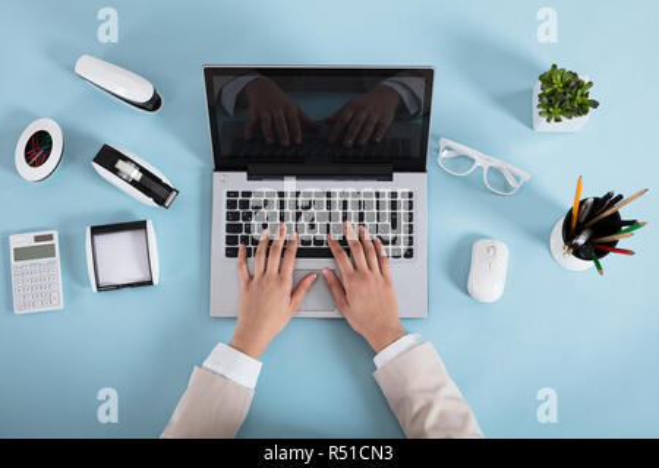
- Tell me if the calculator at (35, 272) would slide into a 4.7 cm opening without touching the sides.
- no
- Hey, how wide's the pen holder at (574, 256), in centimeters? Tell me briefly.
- roughly 8.6 cm
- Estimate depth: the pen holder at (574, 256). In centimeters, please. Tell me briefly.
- 112.2 cm from the camera.
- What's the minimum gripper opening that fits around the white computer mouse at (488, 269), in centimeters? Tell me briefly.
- Maybe 5.5 cm.
